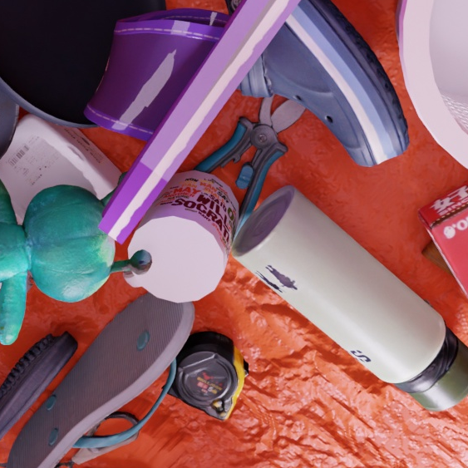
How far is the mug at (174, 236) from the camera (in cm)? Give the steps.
Opposite edges: (212, 174), (159, 298)
Physical size across the line of sight ≈ 11.0 cm
Apparent size = √((212 - 159)² + (298 - 174)²) = 135 px
Focal length ≈ 760 px
Distance = focal length × physical size / apparent size = 760 × 11.0 / 135 = 61.9 cm
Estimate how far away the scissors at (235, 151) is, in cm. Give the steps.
Opposite edges: (293, 100), (233, 233)
Physical size across the line of sight ≈ 12.3 cm
Apparent size = √((293 - 233)² + (233 - 100)²) = 146 px
Distance = focal length × physical size / apparent size = 760 × 12.3 / 146 = 64.0 cm
